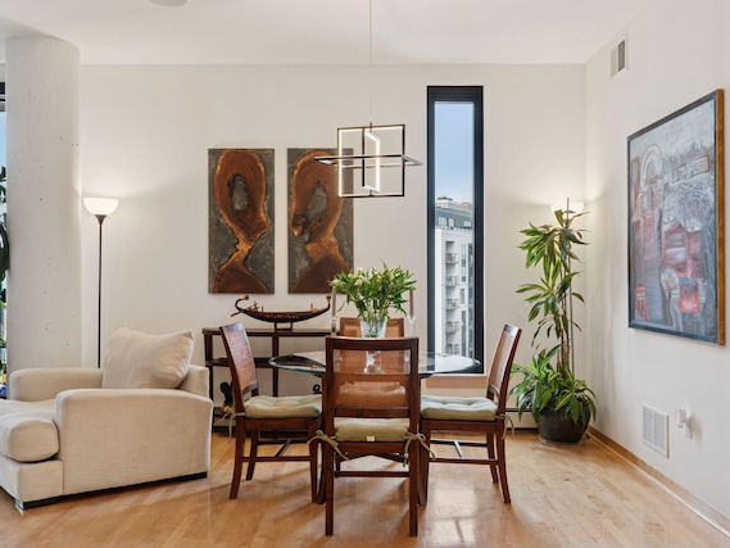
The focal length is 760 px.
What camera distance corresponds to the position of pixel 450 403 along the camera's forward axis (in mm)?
4262

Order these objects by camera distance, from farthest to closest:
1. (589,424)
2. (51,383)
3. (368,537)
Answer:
1. (589,424)
2. (51,383)
3. (368,537)

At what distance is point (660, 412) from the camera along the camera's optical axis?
14.7ft

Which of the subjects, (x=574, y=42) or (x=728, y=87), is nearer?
(x=728, y=87)

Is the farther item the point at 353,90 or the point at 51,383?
the point at 353,90

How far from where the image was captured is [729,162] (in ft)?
12.0

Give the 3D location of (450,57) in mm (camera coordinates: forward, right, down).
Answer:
(5858, 660, -1665)

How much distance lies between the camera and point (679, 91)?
422 centimetres

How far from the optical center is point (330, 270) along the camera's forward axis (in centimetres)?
605

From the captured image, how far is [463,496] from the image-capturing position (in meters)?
4.20

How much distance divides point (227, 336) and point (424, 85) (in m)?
2.93

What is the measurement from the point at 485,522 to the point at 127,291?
3.58 m

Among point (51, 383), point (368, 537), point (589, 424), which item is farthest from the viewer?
point (589, 424)

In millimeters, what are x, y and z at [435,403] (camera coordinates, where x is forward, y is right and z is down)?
(4207, 389, 715)

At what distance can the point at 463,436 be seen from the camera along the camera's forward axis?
5734 millimetres

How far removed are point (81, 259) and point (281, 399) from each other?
8.10 feet

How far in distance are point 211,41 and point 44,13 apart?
1.12m

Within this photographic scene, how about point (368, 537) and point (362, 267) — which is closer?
point (368, 537)

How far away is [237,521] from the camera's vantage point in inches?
146

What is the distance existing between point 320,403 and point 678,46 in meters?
2.81

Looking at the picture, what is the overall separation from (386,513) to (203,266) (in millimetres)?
2918

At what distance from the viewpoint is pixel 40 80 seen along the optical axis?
5.35 metres

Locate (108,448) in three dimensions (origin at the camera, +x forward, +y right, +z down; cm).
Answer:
(416, -140, 95)
